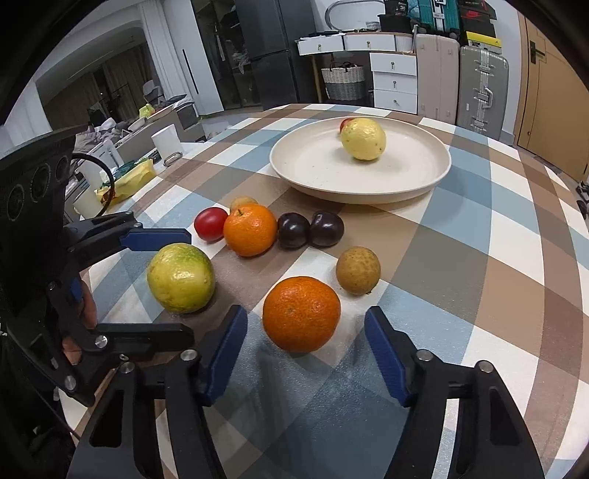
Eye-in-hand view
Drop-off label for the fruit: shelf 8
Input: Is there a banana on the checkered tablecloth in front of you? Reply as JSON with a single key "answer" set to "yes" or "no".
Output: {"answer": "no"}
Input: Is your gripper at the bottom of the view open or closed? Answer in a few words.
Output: It is open.
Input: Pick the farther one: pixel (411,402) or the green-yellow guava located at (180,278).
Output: the green-yellow guava located at (180,278)
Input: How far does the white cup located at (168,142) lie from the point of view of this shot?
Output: approx. 64.5 cm
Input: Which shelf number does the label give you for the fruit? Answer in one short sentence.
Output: The label says shelf 8.
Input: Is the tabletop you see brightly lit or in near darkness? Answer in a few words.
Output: Brightly lit.
